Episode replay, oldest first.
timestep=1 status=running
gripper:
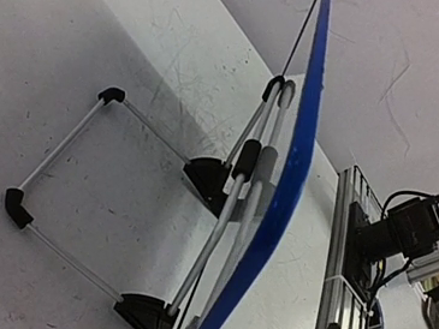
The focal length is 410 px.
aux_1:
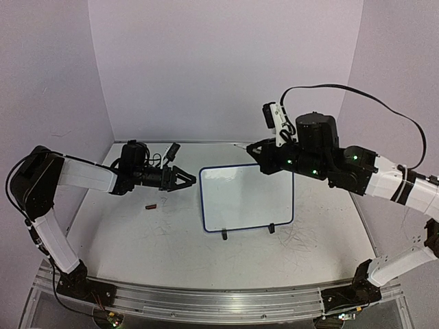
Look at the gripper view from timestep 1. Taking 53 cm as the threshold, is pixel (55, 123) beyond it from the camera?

no

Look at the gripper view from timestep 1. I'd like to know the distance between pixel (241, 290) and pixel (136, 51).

approx. 35.2 cm

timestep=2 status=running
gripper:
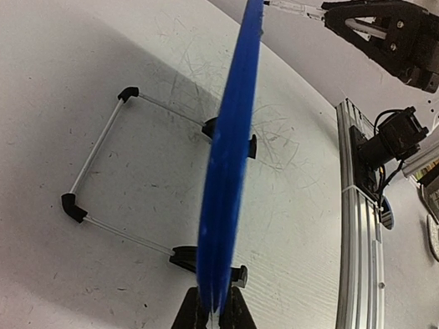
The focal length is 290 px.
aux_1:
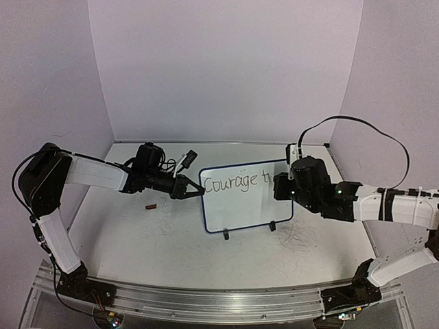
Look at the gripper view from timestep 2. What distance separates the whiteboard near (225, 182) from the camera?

approx. 5.6 cm

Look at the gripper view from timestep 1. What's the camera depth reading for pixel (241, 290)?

approx. 10.3 cm

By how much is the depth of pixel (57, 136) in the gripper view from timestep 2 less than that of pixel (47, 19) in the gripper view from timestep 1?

9.2 cm

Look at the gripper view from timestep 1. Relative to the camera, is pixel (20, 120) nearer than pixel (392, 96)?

yes

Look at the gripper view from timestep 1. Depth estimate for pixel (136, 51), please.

approx. 40.8 cm

